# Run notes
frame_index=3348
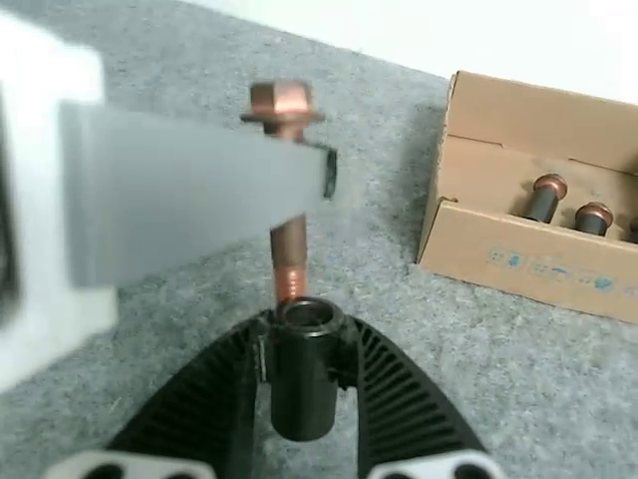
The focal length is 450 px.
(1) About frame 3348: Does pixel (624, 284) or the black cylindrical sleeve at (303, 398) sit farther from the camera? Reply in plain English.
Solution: Farther: pixel (624, 284)
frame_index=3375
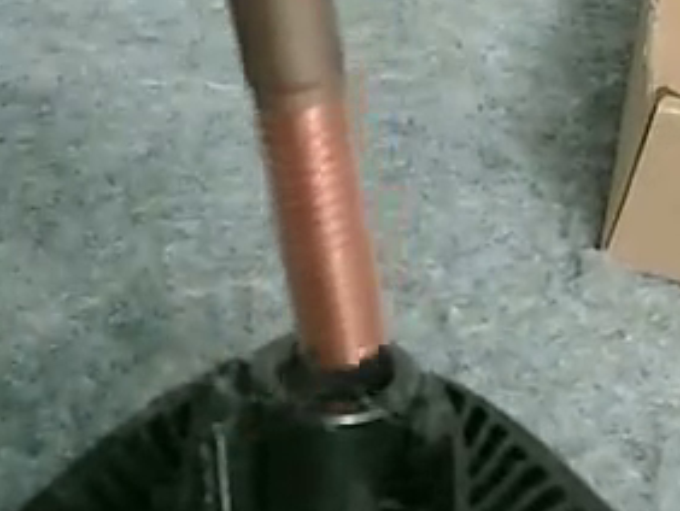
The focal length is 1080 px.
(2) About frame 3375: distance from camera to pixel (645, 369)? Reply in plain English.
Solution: Estimated at 23.4 centimetres.
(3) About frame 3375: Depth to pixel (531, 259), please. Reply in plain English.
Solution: Depth: 25.3 centimetres.
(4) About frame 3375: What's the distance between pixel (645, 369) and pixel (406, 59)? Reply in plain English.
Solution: 11.1 centimetres or so.
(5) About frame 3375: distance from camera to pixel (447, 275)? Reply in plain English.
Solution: Approximately 24.7 centimetres.
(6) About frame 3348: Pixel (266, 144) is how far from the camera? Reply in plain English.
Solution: It's about 8.1 centimetres away.
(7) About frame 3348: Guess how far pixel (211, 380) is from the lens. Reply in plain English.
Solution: Looks like 9.6 centimetres.
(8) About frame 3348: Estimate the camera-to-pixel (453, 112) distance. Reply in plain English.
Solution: Close to 34.2 centimetres.
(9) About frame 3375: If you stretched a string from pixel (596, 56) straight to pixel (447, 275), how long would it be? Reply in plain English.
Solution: ~9.8 centimetres
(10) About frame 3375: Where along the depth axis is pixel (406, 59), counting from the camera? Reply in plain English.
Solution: The depth is 29.7 centimetres.
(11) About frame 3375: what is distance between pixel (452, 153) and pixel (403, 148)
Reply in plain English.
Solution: Somewhere around 1.2 centimetres.
